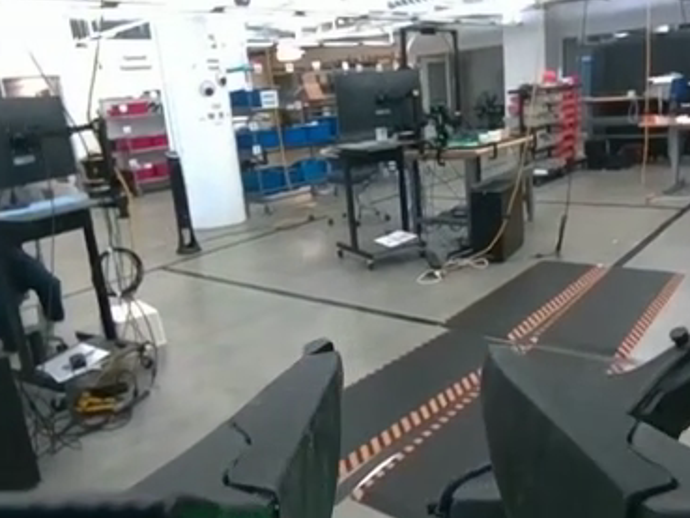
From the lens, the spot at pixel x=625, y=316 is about 323.8 centimeters away.
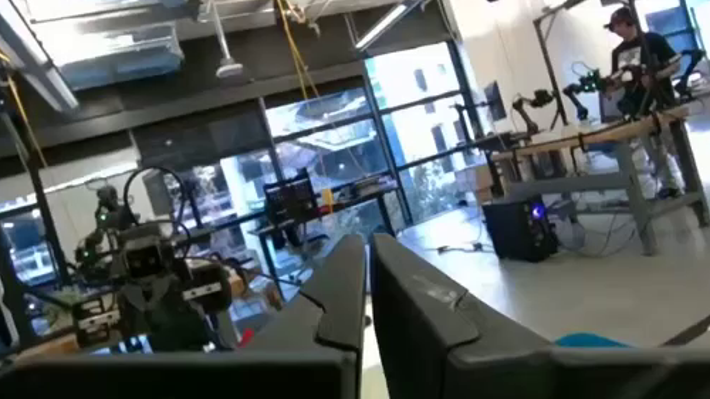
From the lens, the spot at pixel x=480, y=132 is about 480.0 centimeters away.
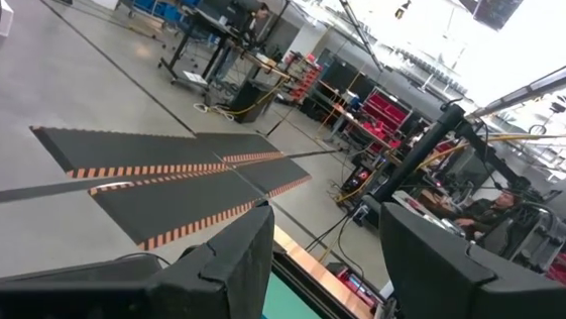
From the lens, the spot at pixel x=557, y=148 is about 444.4 centimeters away.
